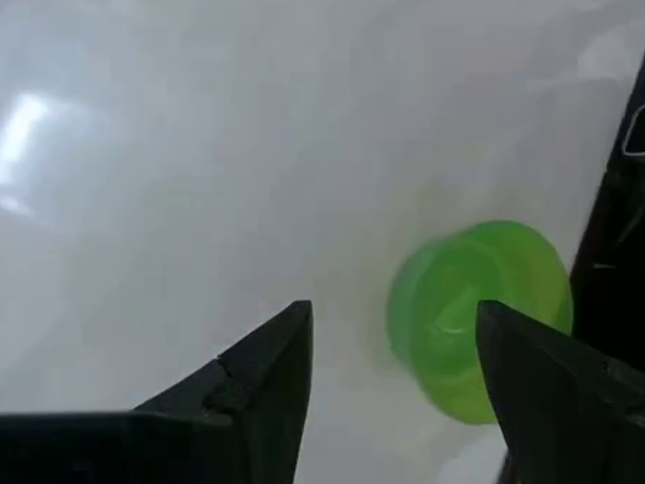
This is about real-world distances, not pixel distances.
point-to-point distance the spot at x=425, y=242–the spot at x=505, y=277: 5.8 centimeters
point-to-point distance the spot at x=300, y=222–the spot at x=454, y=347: 12.5 centimeters
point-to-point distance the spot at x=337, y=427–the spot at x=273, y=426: 22.5 centimeters
